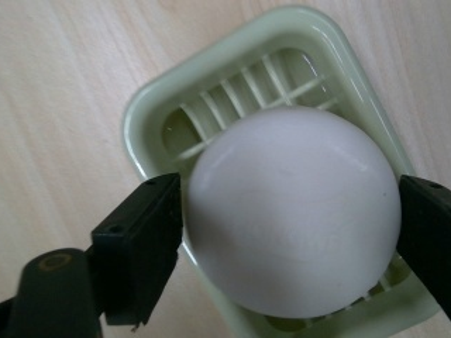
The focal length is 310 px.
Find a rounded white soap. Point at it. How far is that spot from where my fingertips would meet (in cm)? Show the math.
Where the fingertips would meet: pixel (281, 186), depth ~ 11.2 cm
Rounded white soap: pixel (293, 211), depth ~ 6.9 cm
Forward = object depth - fingertip depth = 6.9 - 11.2 = -4.3 cm
Right of the fingertips ~ -0.1 cm
Down from the fingertips ~ 0.3 cm
Distance = sqrt(forward**2 + right**2 + down**2) = sqrt((-4.3)**2 + (-0.1)**2 + 0.3**2) = 4.3 cm
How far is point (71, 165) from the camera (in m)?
0.14
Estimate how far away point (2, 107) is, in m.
0.14
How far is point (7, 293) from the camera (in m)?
0.15
